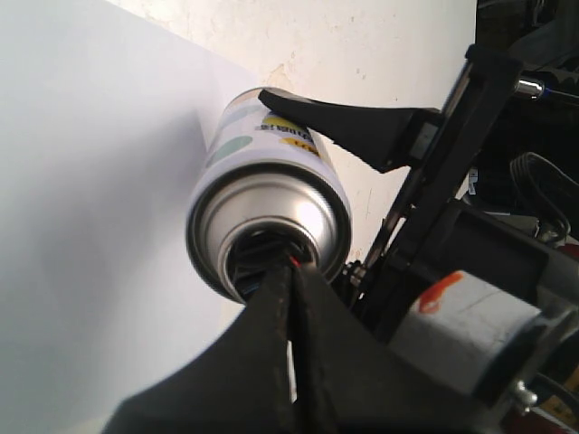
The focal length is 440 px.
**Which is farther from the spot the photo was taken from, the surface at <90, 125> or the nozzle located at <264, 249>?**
the surface at <90, 125>

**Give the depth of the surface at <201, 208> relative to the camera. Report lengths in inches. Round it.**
6 inches

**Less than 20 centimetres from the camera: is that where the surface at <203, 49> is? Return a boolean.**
false

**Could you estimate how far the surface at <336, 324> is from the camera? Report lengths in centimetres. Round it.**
9 centimetres

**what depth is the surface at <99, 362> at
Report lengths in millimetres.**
240 millimetres

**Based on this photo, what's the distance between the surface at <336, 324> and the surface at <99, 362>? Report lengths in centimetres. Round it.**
20 centimetres

